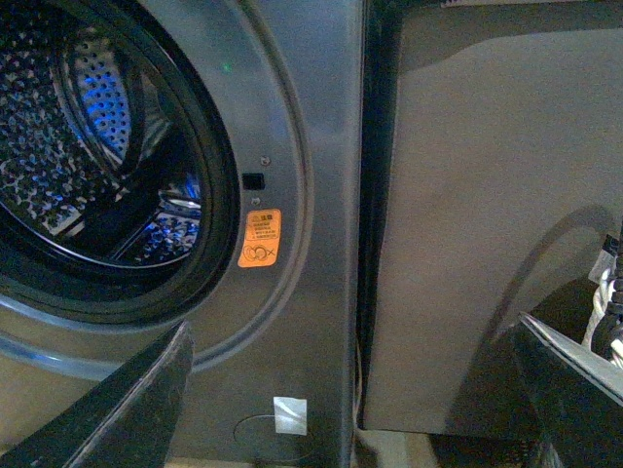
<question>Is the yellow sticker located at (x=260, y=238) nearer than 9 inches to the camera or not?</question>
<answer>no</answer>
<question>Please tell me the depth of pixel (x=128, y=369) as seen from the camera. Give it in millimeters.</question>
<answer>81 millimeters</answer>
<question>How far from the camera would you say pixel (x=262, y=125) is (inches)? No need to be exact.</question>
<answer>12 inches</answer>
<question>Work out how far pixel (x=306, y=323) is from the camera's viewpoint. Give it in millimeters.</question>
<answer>392 millimeters</answer>
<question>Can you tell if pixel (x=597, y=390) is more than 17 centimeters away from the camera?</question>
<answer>no</answer>
